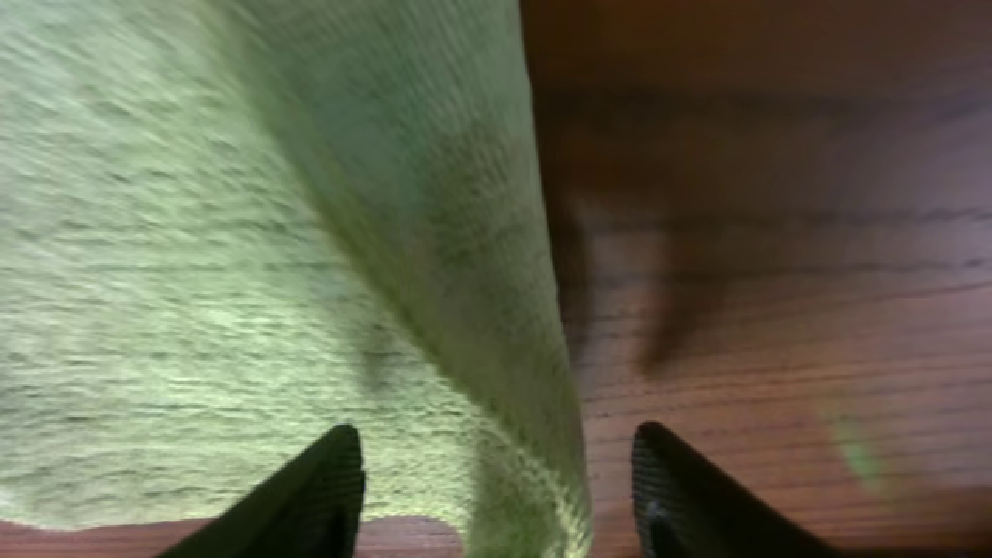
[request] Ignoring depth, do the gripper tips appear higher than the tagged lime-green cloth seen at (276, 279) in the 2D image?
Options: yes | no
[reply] no
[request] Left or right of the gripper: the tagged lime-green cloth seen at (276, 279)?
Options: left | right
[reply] left
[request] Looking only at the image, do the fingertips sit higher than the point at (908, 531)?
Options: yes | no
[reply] yes
